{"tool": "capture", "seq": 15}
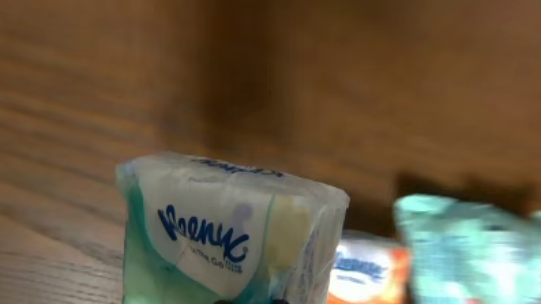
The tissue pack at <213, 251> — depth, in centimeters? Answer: 9.2
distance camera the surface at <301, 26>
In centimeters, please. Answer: 21.1
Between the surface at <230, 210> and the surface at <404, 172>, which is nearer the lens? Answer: surface at <230, 210>
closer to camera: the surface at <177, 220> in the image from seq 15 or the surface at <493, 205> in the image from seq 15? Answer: surface at <177, 220> in the image from seq 15
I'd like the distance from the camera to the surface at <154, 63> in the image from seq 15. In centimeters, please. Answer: 20.2
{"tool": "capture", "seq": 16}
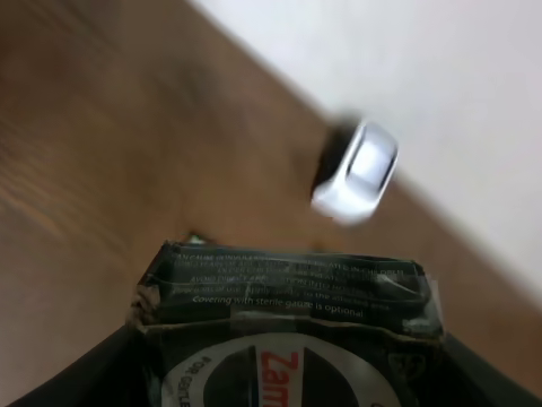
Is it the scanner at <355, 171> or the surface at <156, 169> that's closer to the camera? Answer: surface at <156, 169>
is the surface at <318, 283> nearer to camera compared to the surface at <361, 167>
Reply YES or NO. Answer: YES
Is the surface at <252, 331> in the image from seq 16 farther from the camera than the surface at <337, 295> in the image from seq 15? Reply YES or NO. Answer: NO
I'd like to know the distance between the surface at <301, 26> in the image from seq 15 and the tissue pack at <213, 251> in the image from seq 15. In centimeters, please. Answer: 14.5
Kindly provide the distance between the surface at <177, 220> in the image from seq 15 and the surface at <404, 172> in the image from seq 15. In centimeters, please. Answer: 15.3
